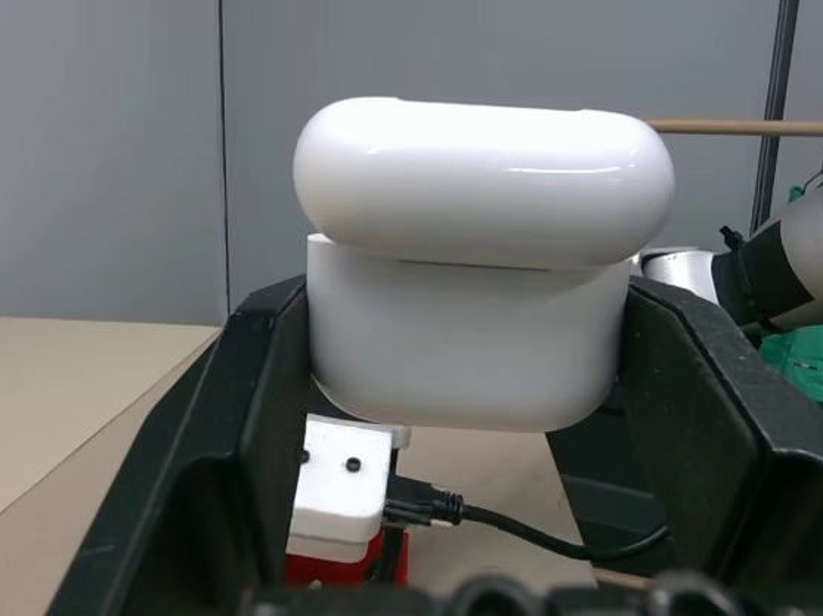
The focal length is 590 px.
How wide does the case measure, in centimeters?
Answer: around 4.8 centimeters
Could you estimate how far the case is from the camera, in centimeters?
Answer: around 8.6 centimeters
